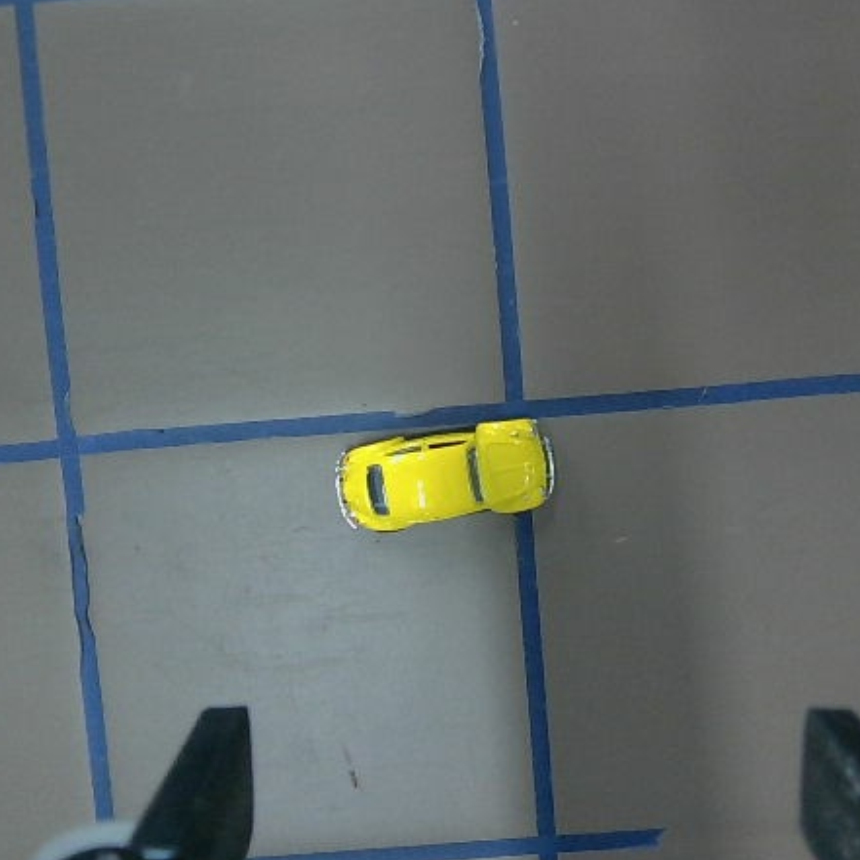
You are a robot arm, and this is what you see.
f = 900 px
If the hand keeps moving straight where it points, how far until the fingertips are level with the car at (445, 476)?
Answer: Depth-wise, along the approach, the car at (445, 476) lies in front of the fingers by 28.4 centimeters.
